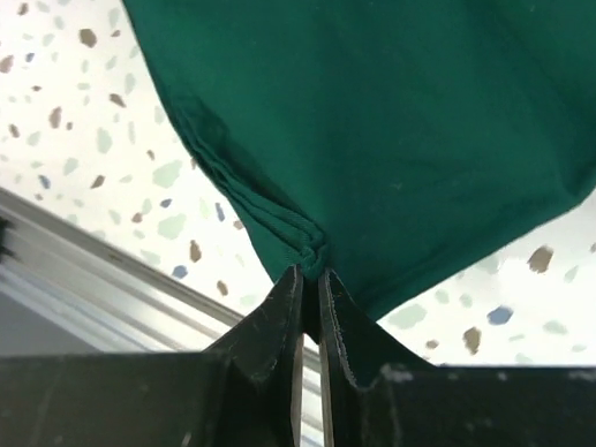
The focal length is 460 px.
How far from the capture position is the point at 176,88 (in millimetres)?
255

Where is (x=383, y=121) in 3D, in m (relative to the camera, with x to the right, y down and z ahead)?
(0.047, -0.056, 0.247)

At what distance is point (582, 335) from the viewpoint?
0.28m

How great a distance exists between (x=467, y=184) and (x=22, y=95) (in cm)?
40.9

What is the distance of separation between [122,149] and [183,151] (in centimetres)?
6.3

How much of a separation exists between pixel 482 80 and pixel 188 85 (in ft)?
0.53

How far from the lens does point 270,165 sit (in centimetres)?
23.4

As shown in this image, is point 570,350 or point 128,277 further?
point 128,277

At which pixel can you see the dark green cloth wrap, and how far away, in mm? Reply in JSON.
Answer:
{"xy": [399, 88], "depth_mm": 245}

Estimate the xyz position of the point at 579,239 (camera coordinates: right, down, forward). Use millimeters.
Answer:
(177, 10, 276)

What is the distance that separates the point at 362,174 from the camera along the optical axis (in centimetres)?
24.4

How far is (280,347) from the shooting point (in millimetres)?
81

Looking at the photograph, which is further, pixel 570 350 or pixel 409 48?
pixel 570 350

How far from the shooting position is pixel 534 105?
0.812ft

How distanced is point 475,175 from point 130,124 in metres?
0.28

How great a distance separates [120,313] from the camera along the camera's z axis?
427 millimetres

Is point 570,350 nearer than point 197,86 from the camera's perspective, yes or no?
No

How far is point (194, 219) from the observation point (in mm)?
382
